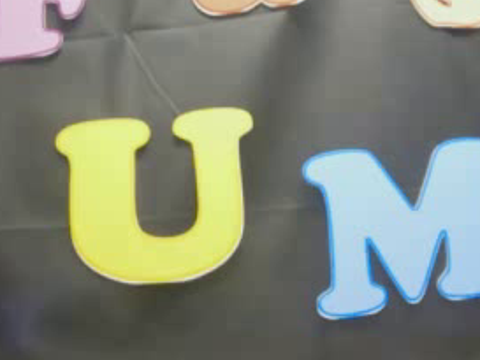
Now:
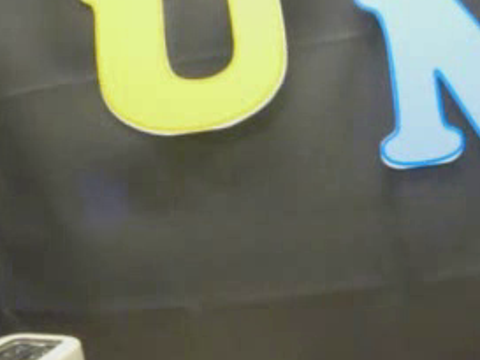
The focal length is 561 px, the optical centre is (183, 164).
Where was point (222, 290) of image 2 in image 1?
out of view
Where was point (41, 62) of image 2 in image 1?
[13, 202]
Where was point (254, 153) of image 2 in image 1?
[207, 301]
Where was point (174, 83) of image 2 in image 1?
[141, 238]
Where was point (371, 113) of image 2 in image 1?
[311, 273]
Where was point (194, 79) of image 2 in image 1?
[159, 237]
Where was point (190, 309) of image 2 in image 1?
out of view
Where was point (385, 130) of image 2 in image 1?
[322, 287]
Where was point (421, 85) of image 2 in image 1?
[354, 250]
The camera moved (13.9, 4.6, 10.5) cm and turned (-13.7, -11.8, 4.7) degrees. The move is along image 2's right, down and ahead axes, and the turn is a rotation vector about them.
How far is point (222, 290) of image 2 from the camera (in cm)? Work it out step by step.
In image 1: out of view, so can't triangulate
Estimated depth ~ 83.8 cm
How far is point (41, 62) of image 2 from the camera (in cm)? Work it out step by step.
In image 1: (13, 202)
Lens distortion: too large to triangulate
Estimated depth ~ 92.4 cm
